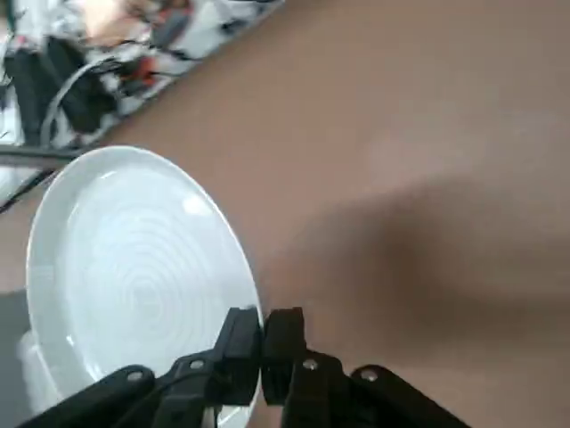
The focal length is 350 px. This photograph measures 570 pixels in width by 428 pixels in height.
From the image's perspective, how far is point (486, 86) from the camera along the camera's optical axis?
1.087 ft

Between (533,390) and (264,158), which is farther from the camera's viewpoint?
(264,158)

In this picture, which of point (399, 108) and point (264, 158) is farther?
point (264, 158)

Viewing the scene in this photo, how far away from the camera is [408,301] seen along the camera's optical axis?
0.39 m

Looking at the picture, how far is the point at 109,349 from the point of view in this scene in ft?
0.66

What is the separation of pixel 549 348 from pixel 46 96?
0.86 meters

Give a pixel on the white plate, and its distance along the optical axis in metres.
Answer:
(133, 268), 0.188 metres

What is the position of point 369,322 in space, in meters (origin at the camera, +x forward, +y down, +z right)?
(0.424, 0.129, 0.100)

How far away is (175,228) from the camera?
17.1 centimetres

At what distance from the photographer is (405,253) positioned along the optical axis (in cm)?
39.1

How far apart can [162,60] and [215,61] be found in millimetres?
93

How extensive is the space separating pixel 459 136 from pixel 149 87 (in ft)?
1.74

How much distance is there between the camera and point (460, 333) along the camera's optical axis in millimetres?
361

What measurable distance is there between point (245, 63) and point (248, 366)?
1.636 feet

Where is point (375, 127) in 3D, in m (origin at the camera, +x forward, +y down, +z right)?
(0.404, -0.106, 0.103)

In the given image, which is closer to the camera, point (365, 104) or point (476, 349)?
point (476, 349)

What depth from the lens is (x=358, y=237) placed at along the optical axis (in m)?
0.43

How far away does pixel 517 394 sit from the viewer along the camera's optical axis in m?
0.33
